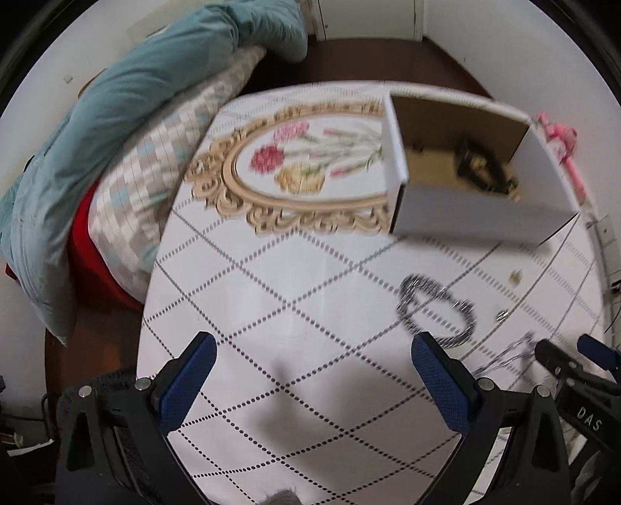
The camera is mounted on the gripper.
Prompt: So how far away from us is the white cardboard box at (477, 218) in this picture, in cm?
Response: 14.8 cm

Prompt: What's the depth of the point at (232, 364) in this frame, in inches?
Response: 7.0 in

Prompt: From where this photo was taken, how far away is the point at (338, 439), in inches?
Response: 5.7 in

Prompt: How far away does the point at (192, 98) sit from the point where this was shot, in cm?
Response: 33.2 cm

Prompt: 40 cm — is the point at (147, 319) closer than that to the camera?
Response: yes

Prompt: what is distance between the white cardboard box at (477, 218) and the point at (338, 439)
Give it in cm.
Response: 19.9 cm

